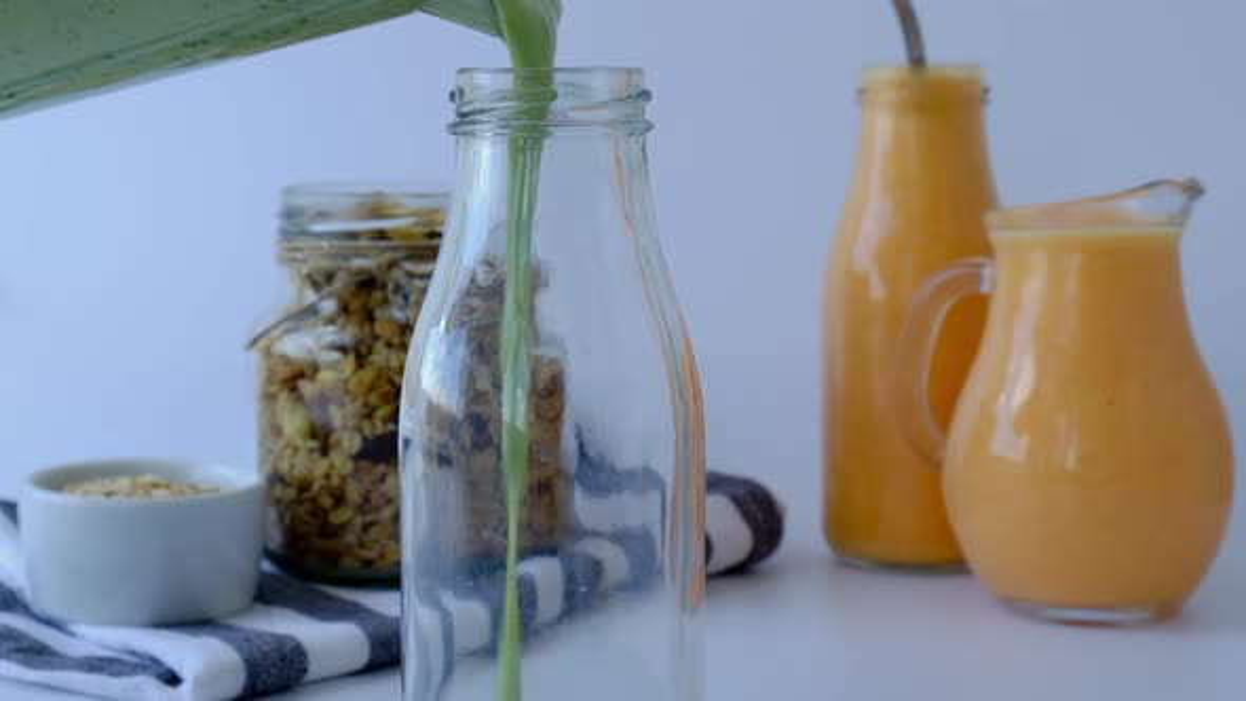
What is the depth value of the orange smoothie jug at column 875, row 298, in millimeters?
Around 1037 mm
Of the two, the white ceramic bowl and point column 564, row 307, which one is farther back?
The white ceramic bowl
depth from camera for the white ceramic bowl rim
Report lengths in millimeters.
Around 1003 mm
